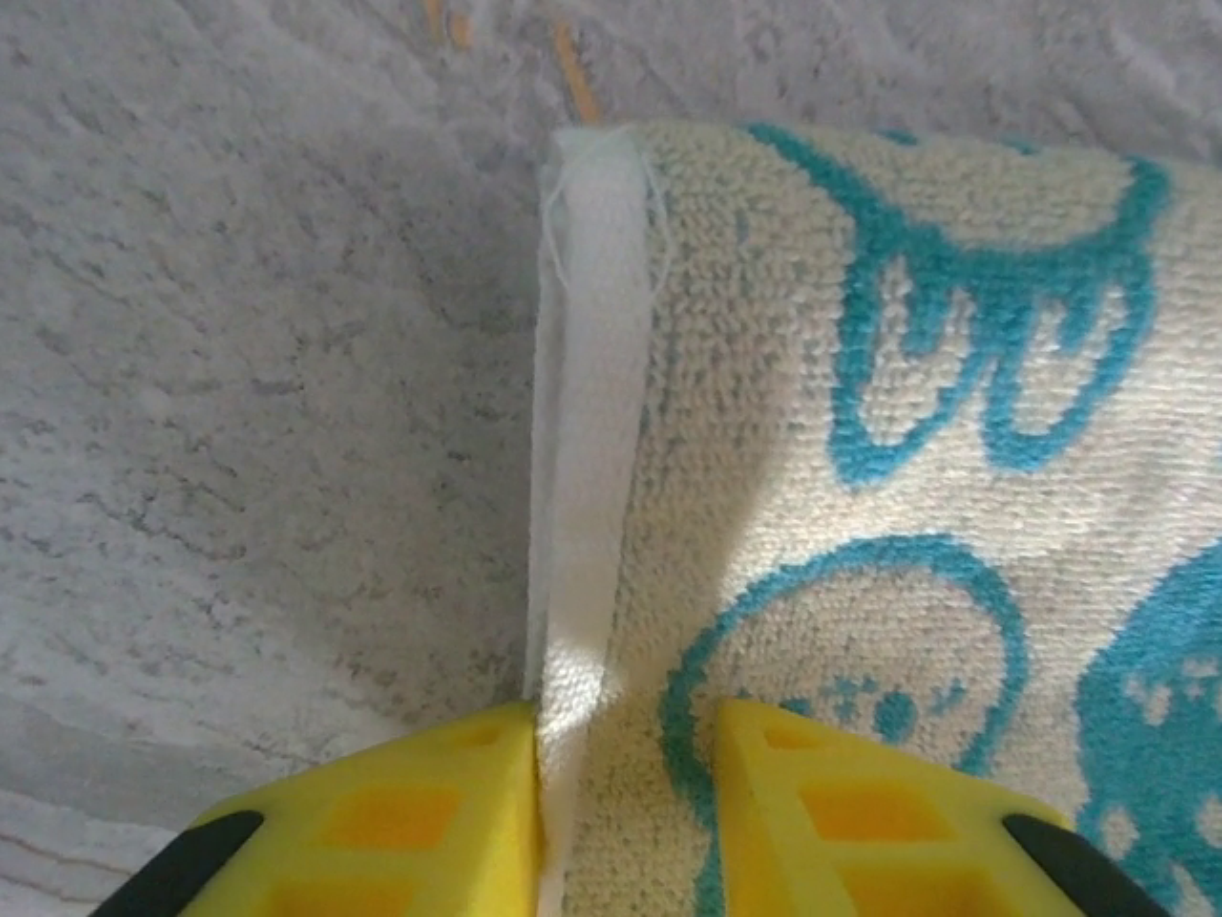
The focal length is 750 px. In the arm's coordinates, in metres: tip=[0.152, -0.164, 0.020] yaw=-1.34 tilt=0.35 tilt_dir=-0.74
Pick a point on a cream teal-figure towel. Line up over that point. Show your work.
Cream teal-figure towel: pixel (881, 405)
Going straight down, the gripper lands at: (630, 741)
Gap right in the picture ≈ 0.026 m
Gap up in the picture ≈ 0.043 m
Picture right, in the arm's axes = (cos(yaw), sin(yaw)) = (cos(-1.34), sin(-1.34)) = (0.229, -0.973)
Picture up, in the arm's axes = (-sin(yaw), cos(yaw)) = (0.973, 0.229)
Move = gap right × picture right + gap up × picture up = 0.026 × (0.229, -0.973) + 0.043 × (0.973, 0.229) = (0.048, -0.015) m
New position = tip + move = (0.152, -0.164) + (0.048, -0.015) = (0.200, -0.179) m
Distance to move = √(0.048² + (-0.015)²) = 0.050 m
Lined up already (within 0.02 m)? 0.050 ≥ 0.02, so no
